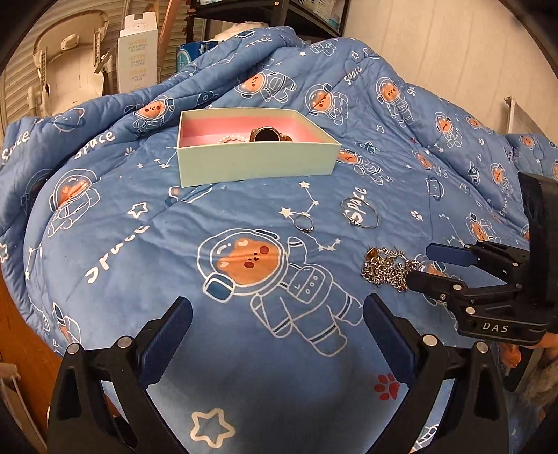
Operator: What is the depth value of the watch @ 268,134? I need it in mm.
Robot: Approximately 285 millimetres.
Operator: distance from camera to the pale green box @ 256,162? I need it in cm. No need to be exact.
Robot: Looks like 23 centimetres.
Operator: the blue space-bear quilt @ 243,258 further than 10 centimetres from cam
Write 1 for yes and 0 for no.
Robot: 1
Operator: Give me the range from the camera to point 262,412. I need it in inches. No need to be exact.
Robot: I'd estimate 3 inches.
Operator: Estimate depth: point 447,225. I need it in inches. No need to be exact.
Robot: It's about 10 inches away.
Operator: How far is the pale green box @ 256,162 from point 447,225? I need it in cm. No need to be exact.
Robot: They're about 31 centimetres apart.
